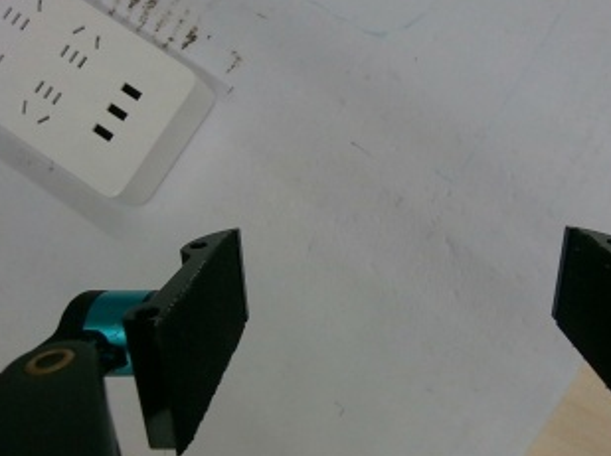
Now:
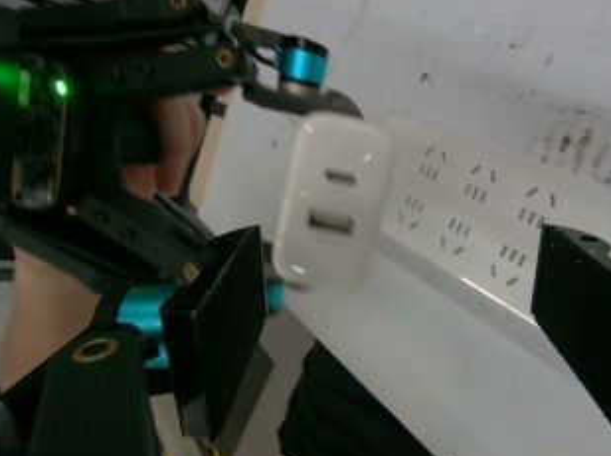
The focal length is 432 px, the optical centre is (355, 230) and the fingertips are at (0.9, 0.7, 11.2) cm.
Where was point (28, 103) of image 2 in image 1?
out of view
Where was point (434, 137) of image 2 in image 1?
out of view
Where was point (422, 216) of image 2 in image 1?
out of view
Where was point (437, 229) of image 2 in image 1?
out of view
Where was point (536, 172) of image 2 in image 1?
[94, 16]
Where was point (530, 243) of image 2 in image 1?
[68, 82]
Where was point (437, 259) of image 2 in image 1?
out of view
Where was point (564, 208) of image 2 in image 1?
[106, 51]
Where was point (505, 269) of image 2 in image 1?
[37, 106]
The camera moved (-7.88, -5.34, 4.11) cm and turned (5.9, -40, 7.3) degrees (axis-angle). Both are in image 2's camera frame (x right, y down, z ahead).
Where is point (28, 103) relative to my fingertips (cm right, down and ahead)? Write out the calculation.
Same point in image 1: out of view, so can't triangulate
Depth: about 13.1 cm
Right of the camera = (x - centre x) * depth / focal length = (28 - 355) * 13.1 / 432 = -9.9 cm
Down from the camera = (y - centre y) * depth / focal length = (103 - 230) * 13.1 / 432 = -3.9 cm
Offset = (right, down, depth) - fingertips = (-9.9, -3.9, 13.1) - (0.9, 0.7, 11.2) = (-10.8, -4.6, 1.9) cm
Between the fingers? no
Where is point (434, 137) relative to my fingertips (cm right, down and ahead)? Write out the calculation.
Same point in image 1: out of view, so can't triangulate
Depth: about 31.3 cm
Right of the camera = (x - centre x) * depth / focal length = (434 - 355) * 31.3 / 432 = 5.7 cm
Down from the camera = (y - centre y) * depth / focal length = (137 - 230) * 31.3 / 432 = -6.7 cm
Offset = (right, down, depth) - fingertips = (5.7, -6.7, 31.3) - (0.9, 0.7, 11.2) = (4.8, -7.4, 20.1) cm
Between the fingers? no
